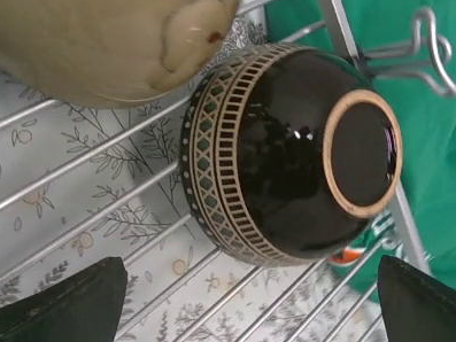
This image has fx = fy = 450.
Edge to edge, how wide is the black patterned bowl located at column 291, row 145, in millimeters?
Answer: 97 mm
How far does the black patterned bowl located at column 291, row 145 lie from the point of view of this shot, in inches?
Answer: 7.0 in
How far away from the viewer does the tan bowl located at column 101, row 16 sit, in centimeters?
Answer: 13.1 cm
